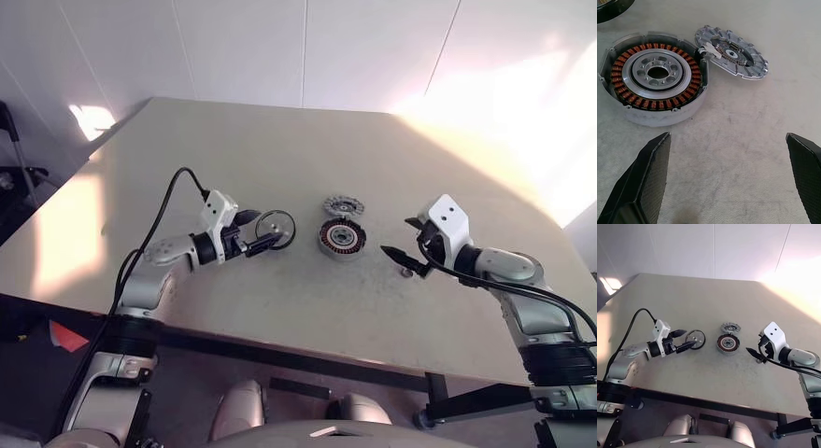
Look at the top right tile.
Looking at the picture, what's the actual width of the housing near x=656, y=76? Answer: 9cm
Distance of the lid near x=732, y=52 from the lens? Answer: 21cm
